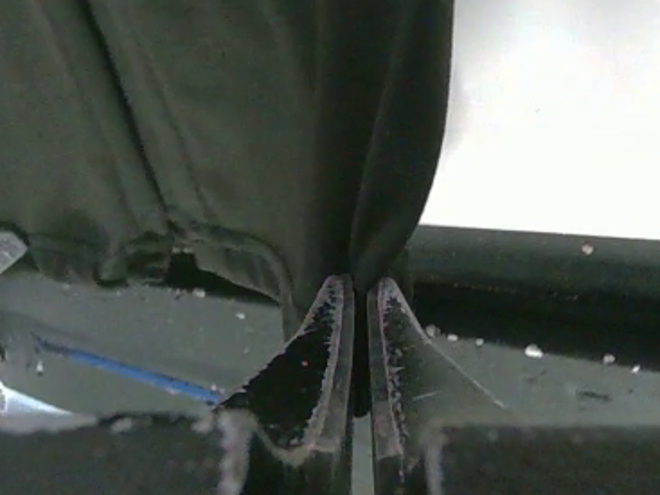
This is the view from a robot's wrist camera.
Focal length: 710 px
**Question:** how much farther is point <232, 333> compared to the cloth seen at <200, 9>
Give it in mm.
**Answer:** approximately 100 millimetres

**Question:** 520 millimetres — is point <227, 319> closer than that to the camera?
**Answer:** yes

**Question:** Quick one: depth of point <470, 297> in mm?
**Answer:** approximately 207 millimetres

**Question:** For this image, determine the depth of point <569, 407>. Give it in mm.
**Answer:** approximately 200 millimetres

**Question:** Any idea how far the cloth seen at <200, 9> is from point <470, 297> in mm?
**Answer:** approximately 110 millimetres

**Question:** Please determine how far apart point <569, 407> and point <56, 252> are. Give it in mm.
**Answer:** approximately 211 millimetres

**Question:** How far from the camera would you say point <56, 252> is in mm?
**Answer:** approximately 299 millimetres

**Question:** Is the distance from the camera to point <218, 126> smaller than the distance from the camera to point <565, 49>?
**Answer:** no

